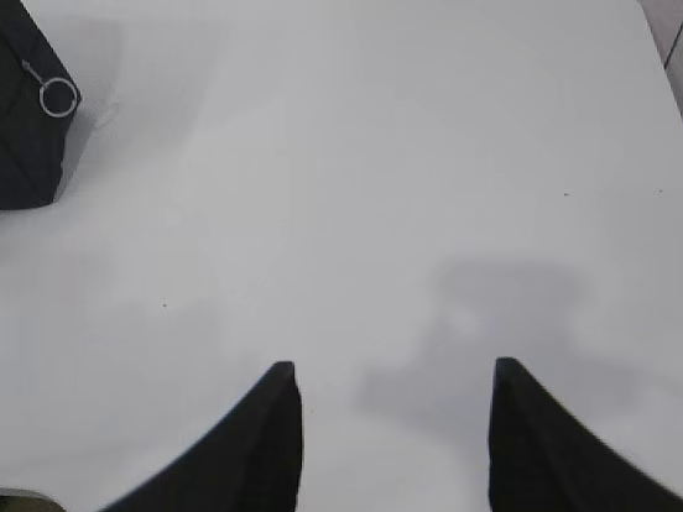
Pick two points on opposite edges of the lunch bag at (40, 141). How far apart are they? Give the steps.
Real span ≈ 12.8 cm
Opposite edges: (40, 31), (40, 207)
Apparent span = 207 - 31 = 176 px
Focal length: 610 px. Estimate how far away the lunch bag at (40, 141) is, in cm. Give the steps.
Distance = focal length × real span / apparent span = 610 × 12.8 / 176 = 44.4 cm
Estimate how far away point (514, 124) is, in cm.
52.9
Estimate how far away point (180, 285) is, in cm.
42.7
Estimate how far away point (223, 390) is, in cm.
38.1
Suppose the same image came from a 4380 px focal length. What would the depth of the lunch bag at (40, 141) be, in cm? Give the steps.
Distance = focal length × real span / apparent span = 4380 × 12.8 / 176 = 318.5 cm
